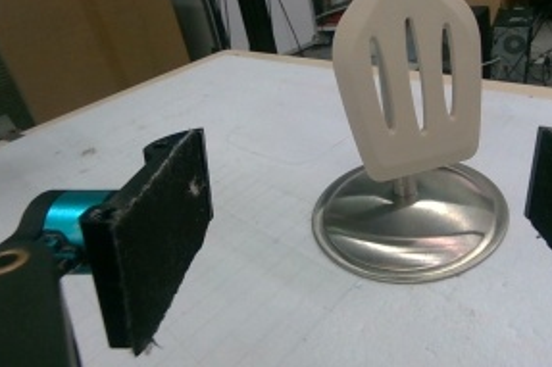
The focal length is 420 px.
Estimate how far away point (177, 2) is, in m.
2.389
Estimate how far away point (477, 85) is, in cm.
23.2
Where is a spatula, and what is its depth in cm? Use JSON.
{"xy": [404, 6], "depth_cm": 21.0}
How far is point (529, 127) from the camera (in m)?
0.401
